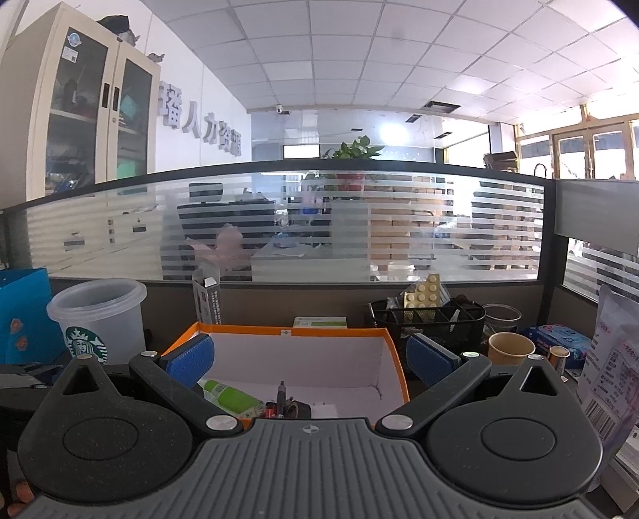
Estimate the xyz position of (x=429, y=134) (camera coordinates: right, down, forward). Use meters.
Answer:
(2.208, -2.375, 4.715)

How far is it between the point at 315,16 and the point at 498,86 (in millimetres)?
2625

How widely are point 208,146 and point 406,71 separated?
2532 millimetres

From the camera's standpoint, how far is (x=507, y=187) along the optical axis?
469 mm

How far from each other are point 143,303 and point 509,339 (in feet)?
2.241

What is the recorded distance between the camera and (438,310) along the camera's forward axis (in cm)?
47.5

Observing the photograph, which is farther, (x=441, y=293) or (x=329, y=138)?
(x=329, y=138)

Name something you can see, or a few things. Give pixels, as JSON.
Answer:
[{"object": "blue bag", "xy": [24, 315]}, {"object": "black mesh organizer", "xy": [431, 319]}, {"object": "paper cup", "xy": [511, 349]}, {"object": "glass partition", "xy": [320, 224]}]

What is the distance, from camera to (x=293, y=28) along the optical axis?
209.9cm

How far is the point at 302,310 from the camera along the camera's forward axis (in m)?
0.540

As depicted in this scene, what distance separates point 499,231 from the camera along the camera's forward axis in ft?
1.606

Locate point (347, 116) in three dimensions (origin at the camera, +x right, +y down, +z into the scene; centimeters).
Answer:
(68.8, -258.7, 469.7)

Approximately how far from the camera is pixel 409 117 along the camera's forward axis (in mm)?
4661

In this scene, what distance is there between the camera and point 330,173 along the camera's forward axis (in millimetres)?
490

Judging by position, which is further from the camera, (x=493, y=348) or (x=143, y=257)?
(x=143, y=257)

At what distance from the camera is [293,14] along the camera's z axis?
6.051ft

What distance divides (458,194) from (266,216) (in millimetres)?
349
